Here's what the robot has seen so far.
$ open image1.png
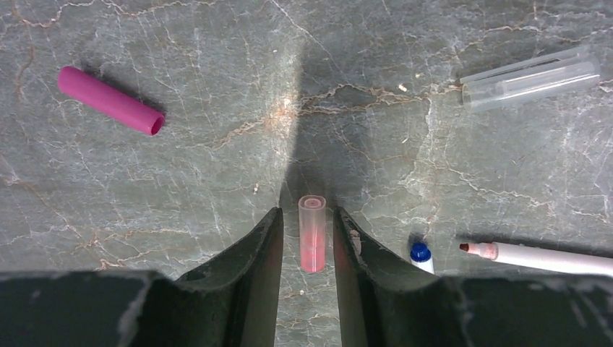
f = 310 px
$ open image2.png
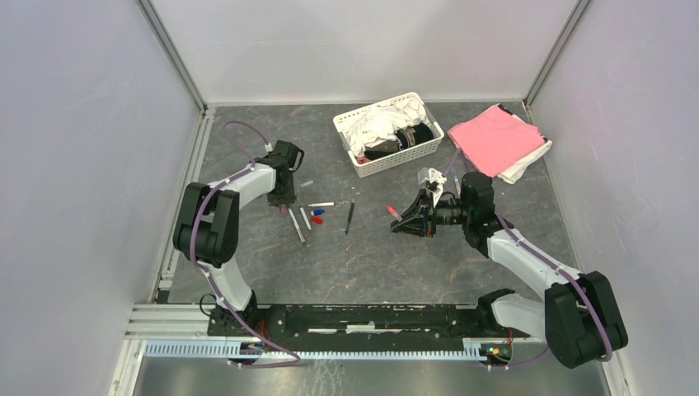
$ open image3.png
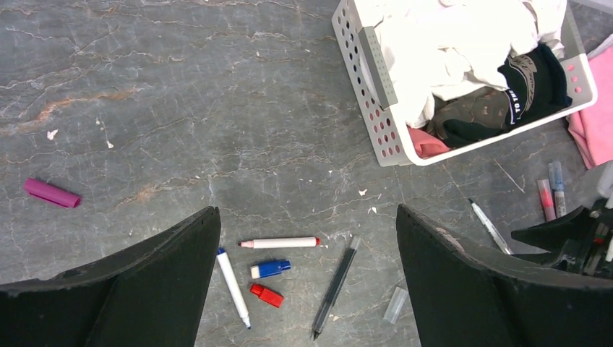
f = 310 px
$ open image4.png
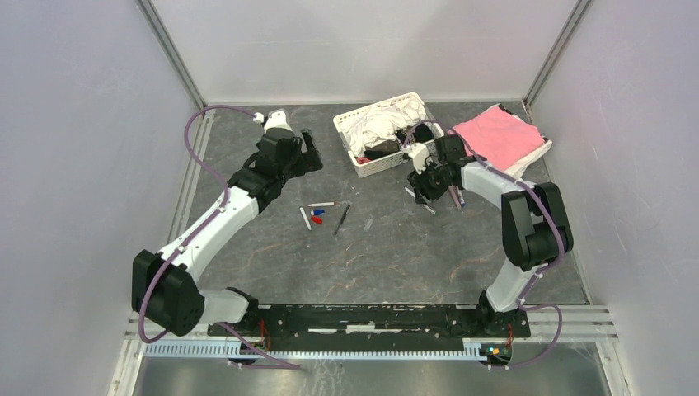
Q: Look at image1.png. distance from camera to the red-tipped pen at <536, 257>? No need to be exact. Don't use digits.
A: fourteen centimetres
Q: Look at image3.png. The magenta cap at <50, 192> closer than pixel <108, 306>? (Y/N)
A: N
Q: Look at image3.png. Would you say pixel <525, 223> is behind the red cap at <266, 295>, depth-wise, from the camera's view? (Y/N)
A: Y
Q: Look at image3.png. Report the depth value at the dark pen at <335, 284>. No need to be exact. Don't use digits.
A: thirty-four centimetres
